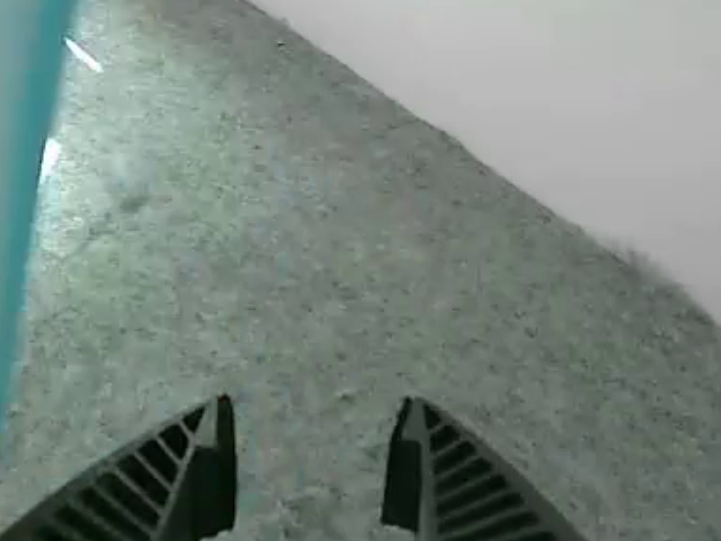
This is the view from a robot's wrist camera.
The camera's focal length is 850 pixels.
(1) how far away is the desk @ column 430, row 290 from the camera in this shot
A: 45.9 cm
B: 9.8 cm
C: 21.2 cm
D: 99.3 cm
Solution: A
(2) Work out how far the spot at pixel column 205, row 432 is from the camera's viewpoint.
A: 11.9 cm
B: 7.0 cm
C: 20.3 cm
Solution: A
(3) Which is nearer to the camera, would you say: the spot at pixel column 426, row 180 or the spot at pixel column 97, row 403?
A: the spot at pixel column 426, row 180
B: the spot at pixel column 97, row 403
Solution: B
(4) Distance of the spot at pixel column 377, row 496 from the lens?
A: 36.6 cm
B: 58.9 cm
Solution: A
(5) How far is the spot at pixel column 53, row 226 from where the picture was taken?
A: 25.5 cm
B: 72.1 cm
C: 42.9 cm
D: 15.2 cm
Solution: C
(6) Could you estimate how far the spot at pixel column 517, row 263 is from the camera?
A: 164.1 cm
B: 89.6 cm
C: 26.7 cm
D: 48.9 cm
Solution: D
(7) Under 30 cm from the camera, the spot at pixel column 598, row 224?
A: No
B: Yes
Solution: A
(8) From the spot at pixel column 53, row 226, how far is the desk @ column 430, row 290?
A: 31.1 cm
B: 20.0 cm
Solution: B
